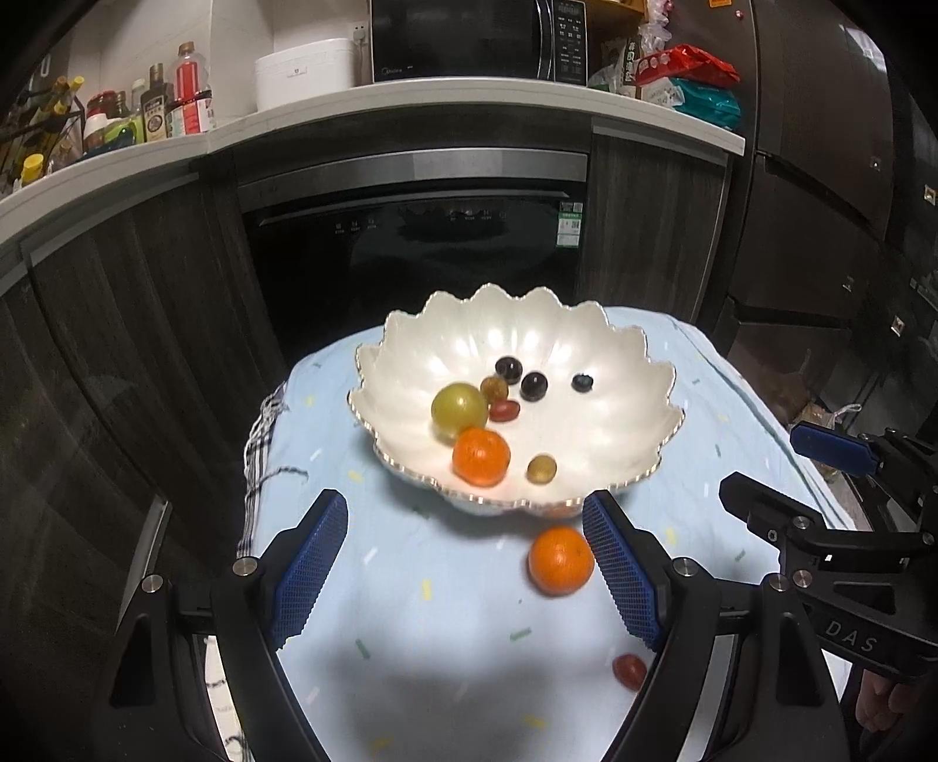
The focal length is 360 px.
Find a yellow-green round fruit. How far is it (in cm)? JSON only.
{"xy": [457, 408], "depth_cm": 28.3}
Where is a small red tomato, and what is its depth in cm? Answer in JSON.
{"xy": [630, 670], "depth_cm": 15.4}
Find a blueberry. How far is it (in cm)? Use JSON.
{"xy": [535, 382], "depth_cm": 33.6}
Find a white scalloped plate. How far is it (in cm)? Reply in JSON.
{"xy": [604, 438], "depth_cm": 30.3}
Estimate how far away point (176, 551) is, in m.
0.32
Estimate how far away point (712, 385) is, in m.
0.36
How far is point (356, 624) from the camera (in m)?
0.20
